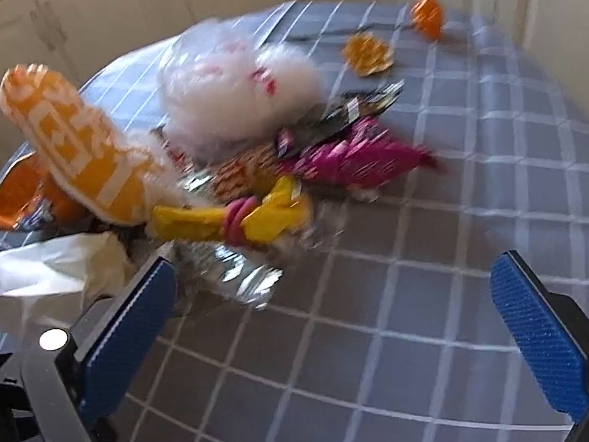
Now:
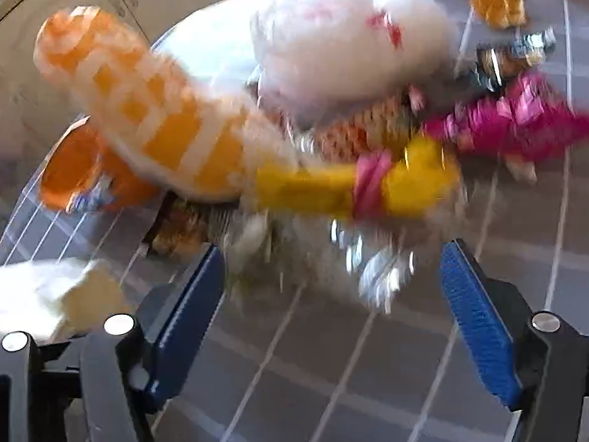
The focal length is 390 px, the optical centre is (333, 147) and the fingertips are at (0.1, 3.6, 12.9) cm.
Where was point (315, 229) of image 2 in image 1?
[206, 249]
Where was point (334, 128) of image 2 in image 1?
[223, 164]
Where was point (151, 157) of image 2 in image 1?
[78, 189]
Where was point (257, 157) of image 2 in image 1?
[154, 196]
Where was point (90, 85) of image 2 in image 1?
[37, 128]
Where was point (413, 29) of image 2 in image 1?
[285, 83]
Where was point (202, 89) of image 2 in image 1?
[120, 138]
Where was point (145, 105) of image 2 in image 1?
[76, 148]
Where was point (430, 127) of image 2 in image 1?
[290, 165]
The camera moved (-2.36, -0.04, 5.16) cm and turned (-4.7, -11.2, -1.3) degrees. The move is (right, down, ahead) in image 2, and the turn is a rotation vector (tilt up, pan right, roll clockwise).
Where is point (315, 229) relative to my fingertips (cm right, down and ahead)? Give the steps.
Same point in image 1: (206, 249)
Lens distortion: too large to triangulate
Depth by eye ≈ 17.6 cm
Right of the camera = (x − centre x) × depth ÷ focal length = (315 − 333) × 17.6 ÷ 390 = -0.8 cm
Down from the camera = (y − centre y) × depth ÷ focal length = (229 − 147) × 17.6 ÷ 390 = 3.7 cm
From the fingertips = (right, down, depth) − fingertips = (-0.8, 3.7, 17.6) − (0.1, 3.6, 12.9) = (-0.9, 0.1, 4.7) cm
If I closed now, would that point be between the fingertips? no
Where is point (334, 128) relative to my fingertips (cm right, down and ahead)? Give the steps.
Same point in image 1: (223, 164)
Lens distortion: too large to triangulate
Depth by eye ≈ 19.2 cm
Right of the camera = (x − centre x) × depth ÷ focal length = (334 − 333) × 19.2 ÷ 390 = 0.0 cm
Down from the camera = (y − centre y) × depth ÷ focal length = (128 − 147) × 19.2 ÷ 390 = -0.9 cm
From the fingertips = (right, down, depth) − fingertips = (0.0, -0.9, 19.2) − (0.1, 3.6, 12.9) = (-0.1, -4.5, 6.3) cm
If I closed now, would that point be between the fingertips? no
